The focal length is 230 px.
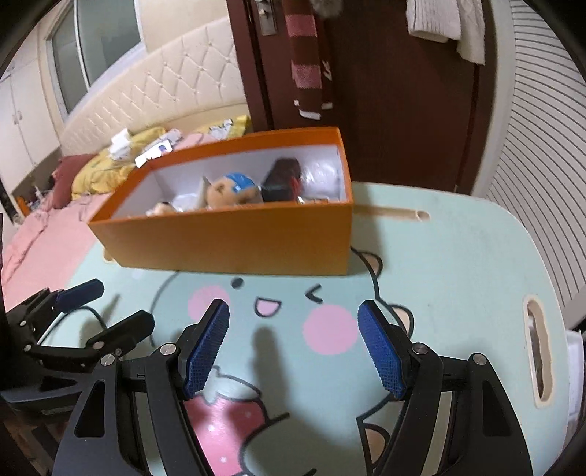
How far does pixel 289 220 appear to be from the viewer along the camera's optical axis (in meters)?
0.124

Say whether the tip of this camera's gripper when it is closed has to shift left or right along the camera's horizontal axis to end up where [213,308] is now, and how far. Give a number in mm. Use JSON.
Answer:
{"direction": "left", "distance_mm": 38}

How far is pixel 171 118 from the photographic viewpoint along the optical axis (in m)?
0.729

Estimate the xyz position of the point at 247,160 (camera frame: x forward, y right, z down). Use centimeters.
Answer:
(22.8, -4.8, -9.2)

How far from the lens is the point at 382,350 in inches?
3.15

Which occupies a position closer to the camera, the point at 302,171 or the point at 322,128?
the point at 322,128

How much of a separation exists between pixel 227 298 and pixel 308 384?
86 mm

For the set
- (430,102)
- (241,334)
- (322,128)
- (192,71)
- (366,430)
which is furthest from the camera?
(192,71)

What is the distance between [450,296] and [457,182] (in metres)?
0.726

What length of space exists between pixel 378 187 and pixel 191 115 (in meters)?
0.812

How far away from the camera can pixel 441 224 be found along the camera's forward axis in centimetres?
18.5

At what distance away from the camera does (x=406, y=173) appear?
679 mm

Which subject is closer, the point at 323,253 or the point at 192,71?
the point at 323,253

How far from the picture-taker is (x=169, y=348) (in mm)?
70

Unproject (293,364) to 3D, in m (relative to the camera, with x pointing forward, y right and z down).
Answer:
(0.124, 0.001, 0.072)

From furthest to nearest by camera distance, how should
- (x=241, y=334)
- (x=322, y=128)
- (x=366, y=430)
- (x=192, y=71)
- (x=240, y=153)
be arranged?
(x=192, y=71) → (x=240, y=153) → (x=322, y=128) → (x=241, y=334) → (x=366, y=430)

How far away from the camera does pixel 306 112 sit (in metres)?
0.540

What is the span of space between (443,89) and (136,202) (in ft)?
2.538

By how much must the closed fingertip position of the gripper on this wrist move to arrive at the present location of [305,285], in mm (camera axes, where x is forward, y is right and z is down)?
(33, 9, -8)

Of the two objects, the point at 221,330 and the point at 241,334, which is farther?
the point at 241,334

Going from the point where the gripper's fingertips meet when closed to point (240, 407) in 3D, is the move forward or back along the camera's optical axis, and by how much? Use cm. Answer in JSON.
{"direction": "back", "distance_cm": 2.3}

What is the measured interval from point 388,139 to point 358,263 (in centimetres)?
62.0

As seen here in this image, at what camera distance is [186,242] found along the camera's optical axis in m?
0.149

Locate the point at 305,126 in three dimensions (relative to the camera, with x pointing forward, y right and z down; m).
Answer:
(0.668, 0.045, -0.392)

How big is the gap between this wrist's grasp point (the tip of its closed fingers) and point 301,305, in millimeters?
23

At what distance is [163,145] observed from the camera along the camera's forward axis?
0.681 meters

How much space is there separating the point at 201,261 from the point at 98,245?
22.5cm
